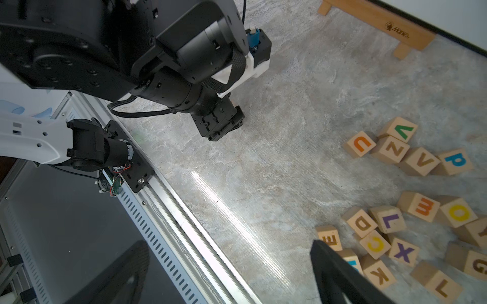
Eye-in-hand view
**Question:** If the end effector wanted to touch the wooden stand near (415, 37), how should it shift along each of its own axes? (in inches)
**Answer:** 10.3 inches to the right, then 4.6 inches up, then 9.1 inches forward

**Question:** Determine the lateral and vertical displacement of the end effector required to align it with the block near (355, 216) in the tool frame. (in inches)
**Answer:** 7.4 inches to the right, then 4.5 inches down

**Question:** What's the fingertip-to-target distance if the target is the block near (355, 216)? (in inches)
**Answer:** 10.1 inches

